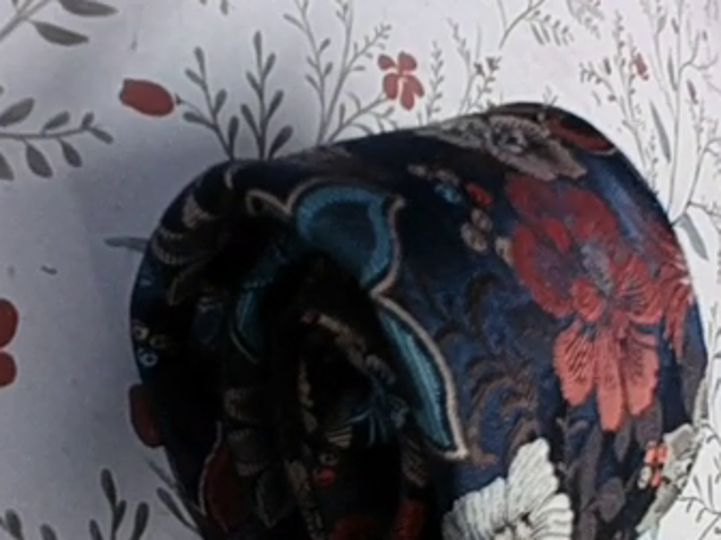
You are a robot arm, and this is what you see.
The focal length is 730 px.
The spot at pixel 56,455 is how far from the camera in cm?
9.1
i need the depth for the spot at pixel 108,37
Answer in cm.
10.7
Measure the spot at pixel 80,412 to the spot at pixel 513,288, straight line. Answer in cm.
6.1
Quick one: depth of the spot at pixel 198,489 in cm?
10.1
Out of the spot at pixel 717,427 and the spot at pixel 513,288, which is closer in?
spot at pixel 513,288
